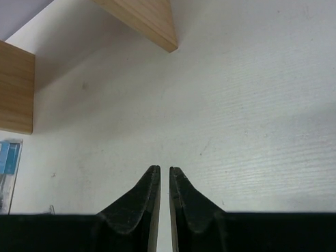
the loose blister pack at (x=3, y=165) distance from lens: 57.4 cm.
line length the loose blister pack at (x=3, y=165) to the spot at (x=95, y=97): 29.6 cm.
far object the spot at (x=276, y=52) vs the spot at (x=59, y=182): The spot at (x=59, y=182).
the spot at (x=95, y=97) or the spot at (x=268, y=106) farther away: The spot at (x=95, y=97).
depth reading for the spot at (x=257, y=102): 27.8 cm.
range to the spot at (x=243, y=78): 29.3 cm.
